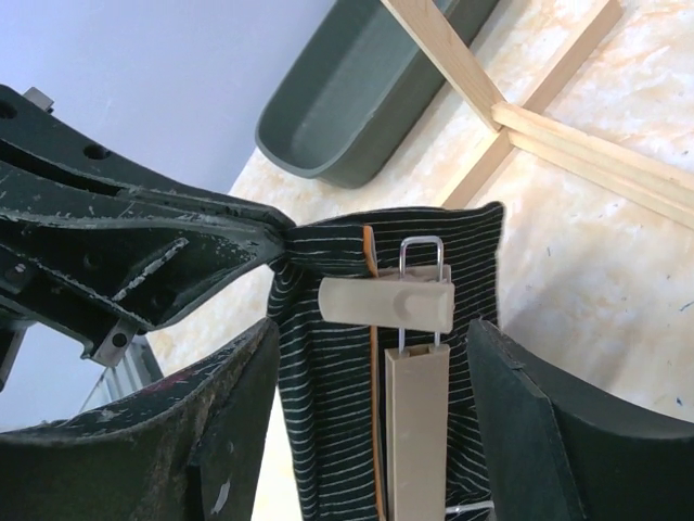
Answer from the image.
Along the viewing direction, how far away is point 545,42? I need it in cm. ~42.8 centimetres.
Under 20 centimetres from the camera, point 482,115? No.
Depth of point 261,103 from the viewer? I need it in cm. ~83.3 centimetres.
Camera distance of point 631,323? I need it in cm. ~27.7 centimetres.
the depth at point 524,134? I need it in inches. ~13.9 inches.
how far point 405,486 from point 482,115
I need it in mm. ~289 millimetres.
